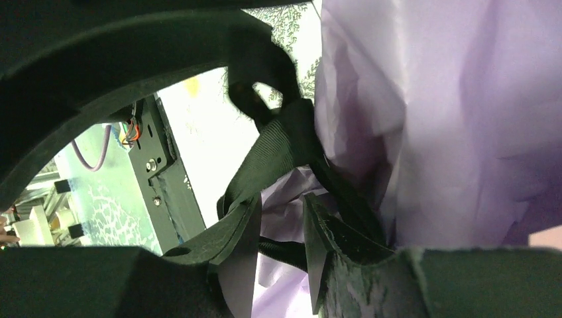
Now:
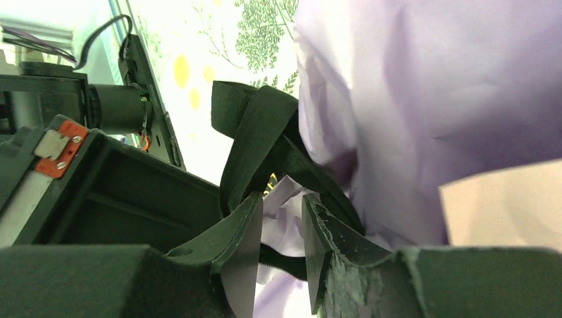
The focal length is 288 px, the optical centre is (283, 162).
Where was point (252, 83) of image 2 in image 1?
hidden
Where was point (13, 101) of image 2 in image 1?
out of view
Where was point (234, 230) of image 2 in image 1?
on the gripper
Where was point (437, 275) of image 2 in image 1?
on the gripper
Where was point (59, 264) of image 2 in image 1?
on the gripper
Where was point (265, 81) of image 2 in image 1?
hidden
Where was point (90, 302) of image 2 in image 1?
on the gripper
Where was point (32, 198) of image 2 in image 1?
out of view
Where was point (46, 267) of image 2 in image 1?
on the gripper
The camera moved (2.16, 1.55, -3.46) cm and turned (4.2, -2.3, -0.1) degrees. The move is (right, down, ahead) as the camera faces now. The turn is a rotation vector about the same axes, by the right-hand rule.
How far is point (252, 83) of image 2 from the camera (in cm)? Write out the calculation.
Match in image 1: hidden, so can't triangulate
Estimated depth ≈ 24.7 cm
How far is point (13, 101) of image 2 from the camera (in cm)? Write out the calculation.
Match in image 1: out of view, so can't triangulate
Estimated depth ≈ 26.1 cm
